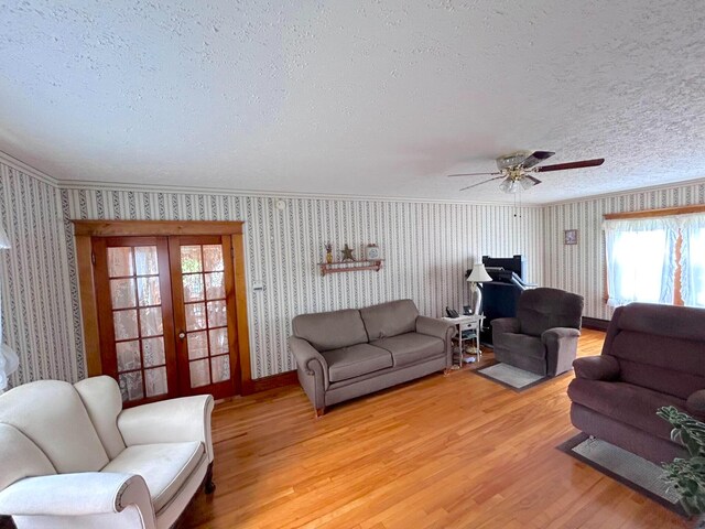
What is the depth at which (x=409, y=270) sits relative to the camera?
15.4 ft

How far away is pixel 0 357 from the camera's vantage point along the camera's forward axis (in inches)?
64.9

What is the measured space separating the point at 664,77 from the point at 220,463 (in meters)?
3.72

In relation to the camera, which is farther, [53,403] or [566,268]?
[566,268]

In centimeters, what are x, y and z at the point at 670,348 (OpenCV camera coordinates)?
(250, 66, 235)

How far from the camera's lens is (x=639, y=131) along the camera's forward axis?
2.15 meters

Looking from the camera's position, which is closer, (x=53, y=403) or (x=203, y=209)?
(x=53, y=403)

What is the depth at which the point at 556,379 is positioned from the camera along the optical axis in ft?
11.7

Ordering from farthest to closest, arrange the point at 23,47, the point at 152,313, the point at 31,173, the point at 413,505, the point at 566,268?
1. the point at 566,268
2. the point at 152,313
3. the point at 31,173
4. the point at 413,505
5. the point at 23,47

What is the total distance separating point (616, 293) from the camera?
16.4ft

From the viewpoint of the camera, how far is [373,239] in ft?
14.3

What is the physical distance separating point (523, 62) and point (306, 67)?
3.01 ft

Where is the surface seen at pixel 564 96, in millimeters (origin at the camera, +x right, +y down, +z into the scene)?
(1124, -891, 1587)

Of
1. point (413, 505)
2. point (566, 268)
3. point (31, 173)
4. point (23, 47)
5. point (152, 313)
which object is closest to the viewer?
point (23, 47)

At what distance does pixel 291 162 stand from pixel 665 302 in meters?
5.65

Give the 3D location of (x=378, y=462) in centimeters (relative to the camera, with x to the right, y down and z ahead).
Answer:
(20, 154, 234)

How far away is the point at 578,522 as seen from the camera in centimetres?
174

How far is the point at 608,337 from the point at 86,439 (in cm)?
407

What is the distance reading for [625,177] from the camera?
146 inches

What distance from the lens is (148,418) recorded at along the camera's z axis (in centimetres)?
204

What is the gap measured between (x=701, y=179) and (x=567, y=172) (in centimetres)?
238

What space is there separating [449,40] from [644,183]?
476 centimetres

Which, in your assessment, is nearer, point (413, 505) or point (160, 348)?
point (413, 505)
